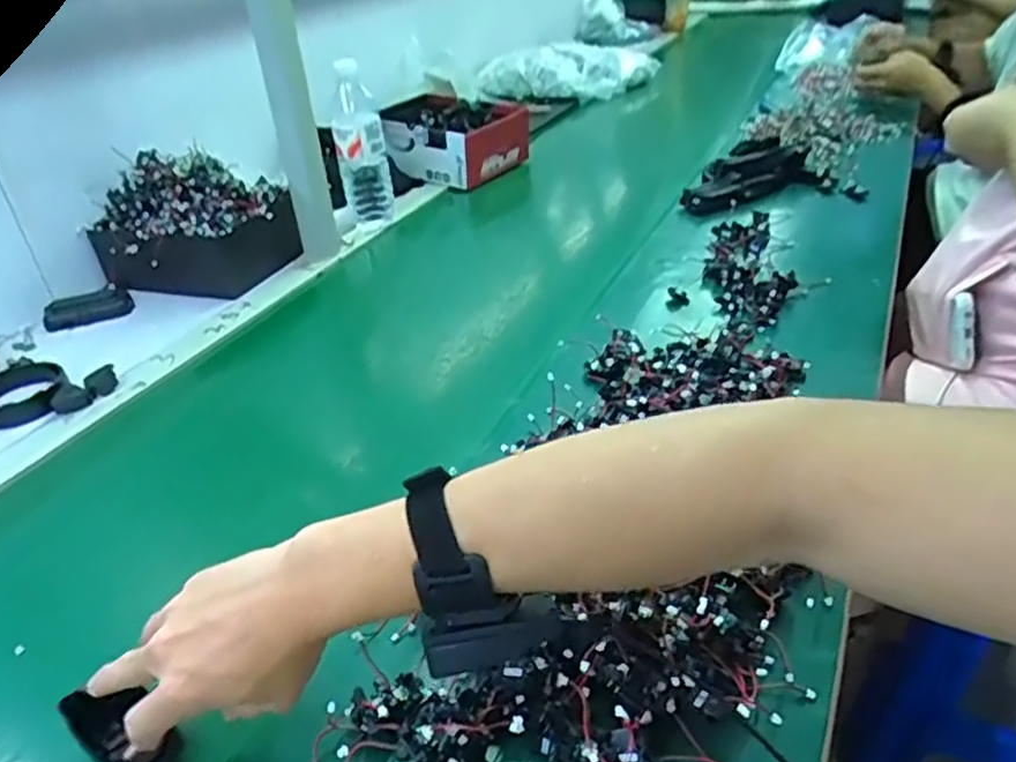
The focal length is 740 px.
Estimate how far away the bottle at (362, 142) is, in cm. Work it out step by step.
Endpoints: (343, 58), (375, 221)
Actual span ≈ 24.4 cm
Span in pixels = √((375 − 343)² + (221 − 58)²) = 166 px
Distance from the camera = focal length × actual span ÷ span in pixels = 740 × 24.4 ÷ 166 = 108.8 cm
